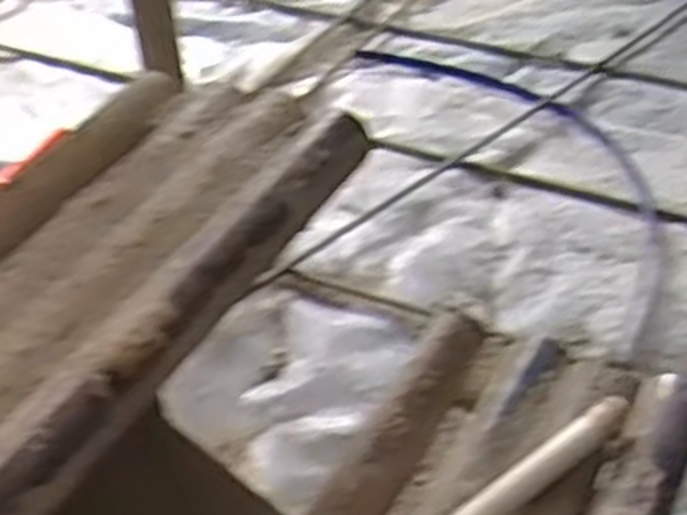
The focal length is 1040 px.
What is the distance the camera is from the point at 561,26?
1.546 metres

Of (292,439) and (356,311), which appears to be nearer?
(292,439)

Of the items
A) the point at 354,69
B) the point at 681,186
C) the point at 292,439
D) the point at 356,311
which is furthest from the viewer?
the point at 354,69

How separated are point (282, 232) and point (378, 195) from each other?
2.216 feet

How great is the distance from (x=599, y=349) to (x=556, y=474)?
1.479ft

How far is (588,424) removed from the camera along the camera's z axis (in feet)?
2.217

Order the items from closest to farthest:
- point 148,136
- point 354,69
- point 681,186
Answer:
1. point 148,136
2. point 681,186
3. point 354,69

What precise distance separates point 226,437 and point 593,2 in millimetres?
954

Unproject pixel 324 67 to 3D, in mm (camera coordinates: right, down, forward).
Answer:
(-29, -283, 1551)

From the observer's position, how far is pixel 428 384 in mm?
754

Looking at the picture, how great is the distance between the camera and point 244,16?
1.682 metres

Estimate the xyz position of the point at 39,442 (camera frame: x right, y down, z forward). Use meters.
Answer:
(-0.152, 0.092, 0.518)

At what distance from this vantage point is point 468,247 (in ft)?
4.033

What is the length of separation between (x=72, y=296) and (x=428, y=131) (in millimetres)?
881

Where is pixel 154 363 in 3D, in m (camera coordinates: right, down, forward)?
(-0.103, 0.058, 0.567)

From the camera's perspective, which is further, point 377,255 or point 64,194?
point 377,255

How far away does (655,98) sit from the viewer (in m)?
1.404

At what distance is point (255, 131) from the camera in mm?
721

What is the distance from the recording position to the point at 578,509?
670 millimetres

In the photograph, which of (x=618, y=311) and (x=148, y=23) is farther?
(x=148, y=23)

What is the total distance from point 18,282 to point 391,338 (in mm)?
581

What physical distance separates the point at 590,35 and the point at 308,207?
1.025m

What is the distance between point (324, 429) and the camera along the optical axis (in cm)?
104.6
